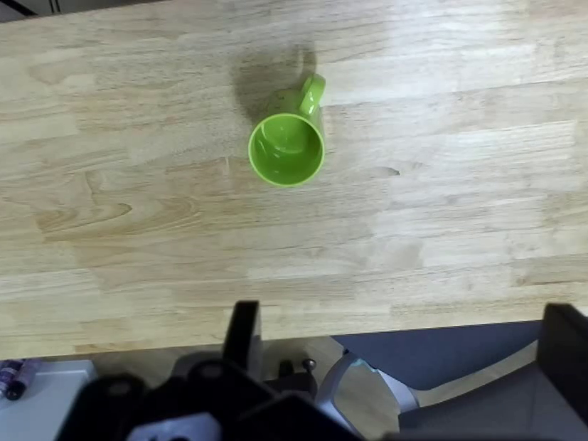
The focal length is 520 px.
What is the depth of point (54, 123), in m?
0.67
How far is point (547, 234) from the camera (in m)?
0.74
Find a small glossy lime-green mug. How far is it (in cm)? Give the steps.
Position in the image: (285, 139)
Edge pixels: (286, 186), (287, 90)
Size in pixels = √((287 − 286)² + (186 − 90)²) = 96 px
Physical size ≈ 11.8 cm
Depth = focal length × physical size ÷ size in pixels = 520 × 11.8 ÷ 96 = 63.9 cm
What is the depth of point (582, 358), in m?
0.14
